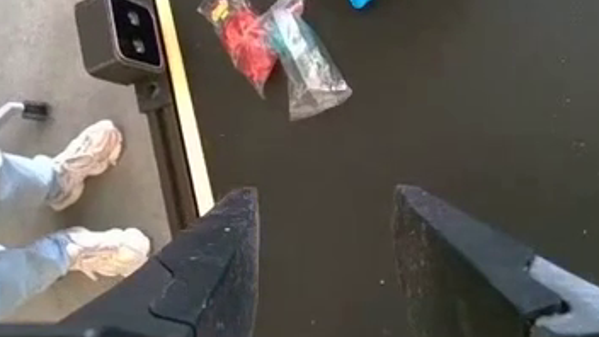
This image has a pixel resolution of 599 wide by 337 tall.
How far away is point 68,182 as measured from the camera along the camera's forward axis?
127.4 cm

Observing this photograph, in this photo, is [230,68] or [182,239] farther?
[230,68]

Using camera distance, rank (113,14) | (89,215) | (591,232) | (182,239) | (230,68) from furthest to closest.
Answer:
(89,215) → (230,68) → (113,14) → (591,232) → (182,239)

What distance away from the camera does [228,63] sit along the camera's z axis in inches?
13.35

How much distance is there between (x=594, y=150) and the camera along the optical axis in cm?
28.2

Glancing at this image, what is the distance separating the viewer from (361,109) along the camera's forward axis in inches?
12.44

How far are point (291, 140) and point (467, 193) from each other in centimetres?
10.2

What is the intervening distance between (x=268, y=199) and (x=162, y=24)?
135mm

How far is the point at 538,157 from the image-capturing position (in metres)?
0.290

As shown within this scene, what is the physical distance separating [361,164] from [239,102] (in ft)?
0.276

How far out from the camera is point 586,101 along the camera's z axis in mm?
284

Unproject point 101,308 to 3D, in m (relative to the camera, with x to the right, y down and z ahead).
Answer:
(-0.022, 0.015, 0.061)

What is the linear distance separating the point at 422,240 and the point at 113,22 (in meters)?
0.266

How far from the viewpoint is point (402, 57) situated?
31.0 centimetres

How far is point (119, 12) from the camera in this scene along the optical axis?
0.312 meters

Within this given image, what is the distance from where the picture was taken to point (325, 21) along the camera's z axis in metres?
0.322

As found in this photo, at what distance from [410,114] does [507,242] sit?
23.2 centimetres

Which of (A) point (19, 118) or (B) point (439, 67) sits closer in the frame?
(B) point (439, 67)

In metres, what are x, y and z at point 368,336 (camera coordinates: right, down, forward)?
(0.037, 0.091, 0.314)

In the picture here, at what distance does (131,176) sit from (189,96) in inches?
40.30

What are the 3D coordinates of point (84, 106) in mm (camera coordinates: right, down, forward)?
(-538, -156, 1352)

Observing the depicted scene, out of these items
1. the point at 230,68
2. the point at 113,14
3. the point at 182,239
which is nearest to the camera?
the point at 182,239

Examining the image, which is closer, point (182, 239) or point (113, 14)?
point (182, 239)
